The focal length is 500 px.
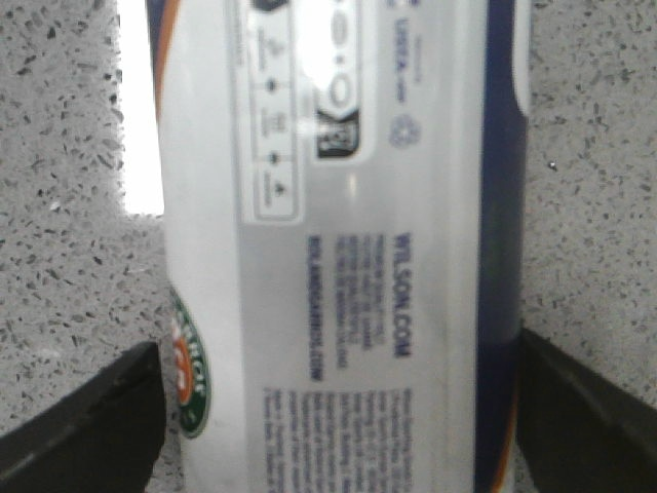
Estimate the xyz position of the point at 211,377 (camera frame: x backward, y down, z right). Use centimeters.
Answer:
(-8.1, 2.3, -1.9)

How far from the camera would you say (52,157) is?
125mm

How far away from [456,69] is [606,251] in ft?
0.352

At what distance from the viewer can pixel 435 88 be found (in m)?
0.072

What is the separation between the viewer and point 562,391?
91 millimetres

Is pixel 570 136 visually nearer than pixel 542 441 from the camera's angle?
No

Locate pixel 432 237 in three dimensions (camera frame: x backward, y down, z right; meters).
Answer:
(-0.075, 0.000, 0.015)

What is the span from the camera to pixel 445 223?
2.98 inches

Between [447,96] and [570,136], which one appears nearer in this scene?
[447,96]

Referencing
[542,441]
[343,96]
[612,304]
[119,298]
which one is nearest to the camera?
[343,96]

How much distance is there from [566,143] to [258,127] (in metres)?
0.106

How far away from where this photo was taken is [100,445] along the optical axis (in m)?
0.087

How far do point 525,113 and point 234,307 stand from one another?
56 mm

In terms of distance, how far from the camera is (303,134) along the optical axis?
0.070m

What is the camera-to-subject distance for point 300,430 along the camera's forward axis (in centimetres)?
7.8

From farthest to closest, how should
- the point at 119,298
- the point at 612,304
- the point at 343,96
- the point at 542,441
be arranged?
the point at 612,304 → the point at 119,298 → the point at 542,441 → the point at 343,96

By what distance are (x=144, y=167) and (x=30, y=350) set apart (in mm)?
58

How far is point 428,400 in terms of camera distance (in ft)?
0.262

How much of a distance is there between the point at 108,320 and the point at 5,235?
33mm

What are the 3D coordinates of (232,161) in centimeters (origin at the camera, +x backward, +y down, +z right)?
(-7.3, -1.1, -1.5)

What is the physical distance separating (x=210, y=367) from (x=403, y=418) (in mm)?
32

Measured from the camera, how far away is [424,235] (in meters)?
0.075

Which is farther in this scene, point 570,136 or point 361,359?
point 570,136
